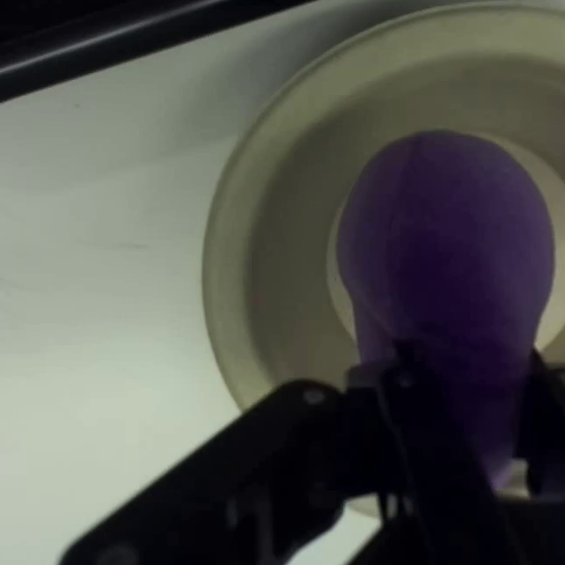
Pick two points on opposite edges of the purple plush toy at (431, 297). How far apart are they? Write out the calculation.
Real span ≈ 4.5 cm
Edges: (342, 277), (538, 322)
Apparent span = √((538 − 342)² + (322 − 277)²) = 201 px
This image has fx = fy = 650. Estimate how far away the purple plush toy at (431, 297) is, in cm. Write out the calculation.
Depth = focal length × real span / apparent span = 650 × 4.5 / 201 = 14.6 cm
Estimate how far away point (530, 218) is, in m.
0.141
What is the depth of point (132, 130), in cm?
21.5
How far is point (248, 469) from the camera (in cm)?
10.0
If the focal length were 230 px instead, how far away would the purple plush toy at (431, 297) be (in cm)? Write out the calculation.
Depth = focal length × real span / apparent span = 230 × 4.5 / 201 = 5.1 cm
